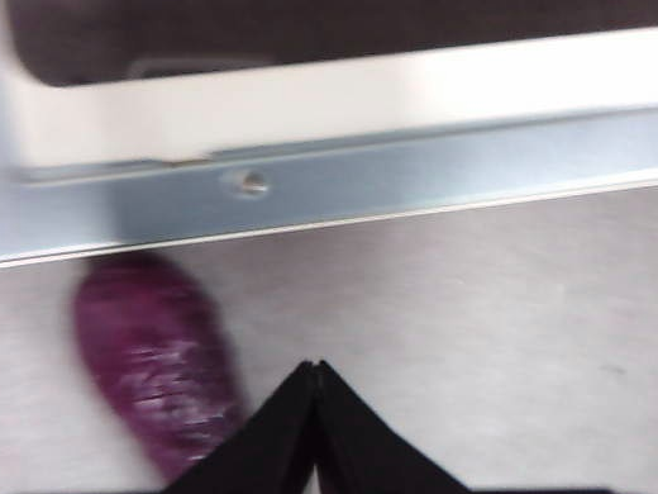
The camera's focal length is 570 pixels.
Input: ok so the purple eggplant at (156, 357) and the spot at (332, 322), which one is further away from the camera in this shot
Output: The spot at (332, 322)
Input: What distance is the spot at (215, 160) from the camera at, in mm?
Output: 152 millimeters
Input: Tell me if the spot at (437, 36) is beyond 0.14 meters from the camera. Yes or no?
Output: Yes
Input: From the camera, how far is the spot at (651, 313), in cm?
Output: 24.3 centimeters
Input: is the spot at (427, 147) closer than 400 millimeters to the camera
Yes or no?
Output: Yes
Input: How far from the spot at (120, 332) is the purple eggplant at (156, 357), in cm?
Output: 1.3 centimeters
